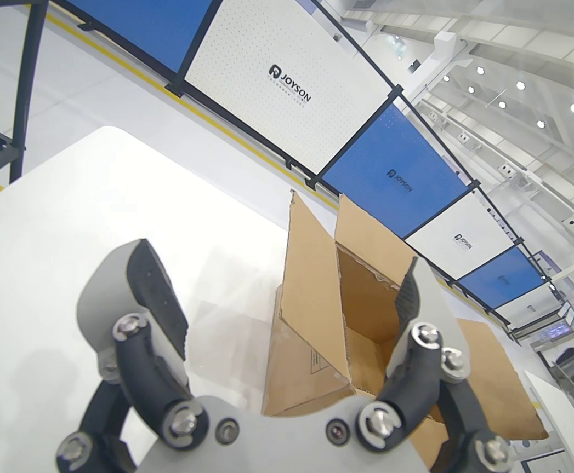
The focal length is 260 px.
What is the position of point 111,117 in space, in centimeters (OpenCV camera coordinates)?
(-98.1, -66.4, 142.5)

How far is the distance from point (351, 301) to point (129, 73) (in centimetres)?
224.1

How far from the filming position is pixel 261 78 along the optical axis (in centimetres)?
210.7

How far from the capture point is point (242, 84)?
6.982 ft

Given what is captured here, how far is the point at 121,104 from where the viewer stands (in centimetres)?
156.4

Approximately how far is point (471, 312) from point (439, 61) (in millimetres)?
4807

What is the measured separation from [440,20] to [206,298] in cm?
766.9

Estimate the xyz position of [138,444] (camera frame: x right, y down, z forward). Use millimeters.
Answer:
(-150, 209, 240)

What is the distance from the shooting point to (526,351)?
4.234 meters

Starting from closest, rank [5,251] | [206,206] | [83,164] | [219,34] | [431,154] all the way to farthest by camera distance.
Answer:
[5,251], [83,164], [206,206], [219,34], [431,154]

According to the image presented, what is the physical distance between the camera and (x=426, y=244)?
334.2 centimetres

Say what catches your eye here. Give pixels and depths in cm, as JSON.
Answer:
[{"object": "box", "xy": [310, 265], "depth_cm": 31.9}]

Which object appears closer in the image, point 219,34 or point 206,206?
point 206,206

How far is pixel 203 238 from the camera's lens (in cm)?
47.6

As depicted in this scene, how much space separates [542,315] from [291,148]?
5387 millimetres

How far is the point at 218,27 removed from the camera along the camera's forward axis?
186.8 cm

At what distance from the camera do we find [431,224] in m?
3.123

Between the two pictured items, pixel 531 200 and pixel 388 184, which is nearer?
pixel 388 184
